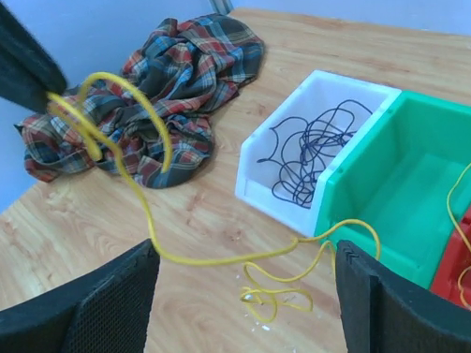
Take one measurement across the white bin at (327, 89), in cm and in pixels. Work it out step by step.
True size ≈ 18.7 cm
Opposite edges: (263, 212), (347, 76)
Size in the image = √((347 - 263)² + (212 - 76)²) = 160 px
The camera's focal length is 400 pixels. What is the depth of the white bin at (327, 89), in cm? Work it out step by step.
Distance from the camera = focal length × true size / size in the image = 400 × 18.7 / 160 = 46.8 cm
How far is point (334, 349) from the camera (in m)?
0.367
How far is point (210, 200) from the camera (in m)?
0.535
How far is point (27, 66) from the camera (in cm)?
10.9
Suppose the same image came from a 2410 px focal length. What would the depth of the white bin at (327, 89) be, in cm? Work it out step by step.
Distance from the camera = focal length × true size / size in the image = 2410 × 18.7 / 160 = 281.7 cm
